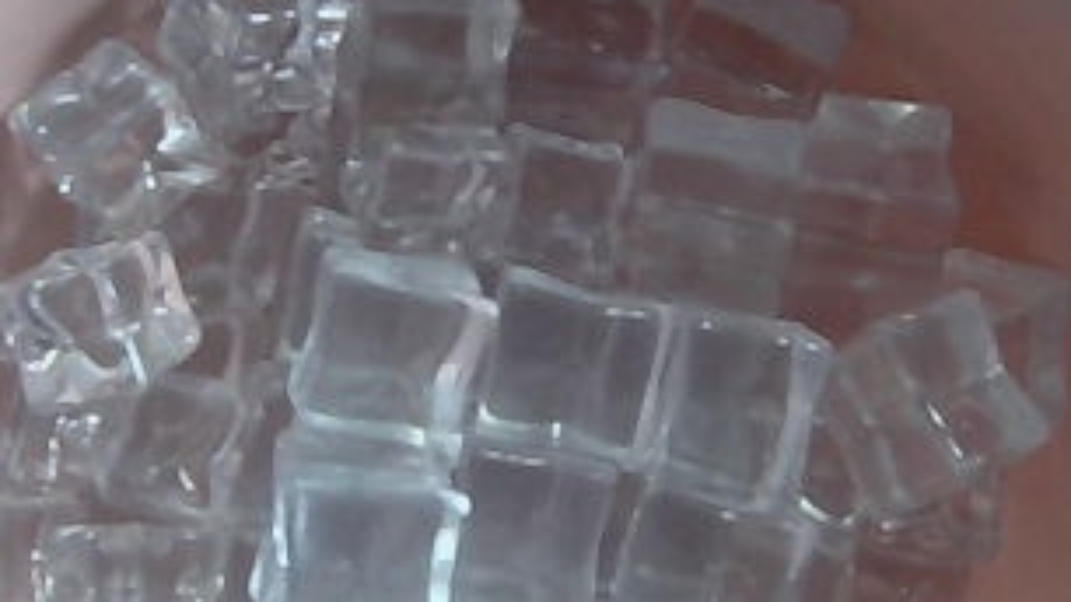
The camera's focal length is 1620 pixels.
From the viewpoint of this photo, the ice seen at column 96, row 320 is 22.1 centimetres away.
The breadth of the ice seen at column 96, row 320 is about 2.4 centimetres.
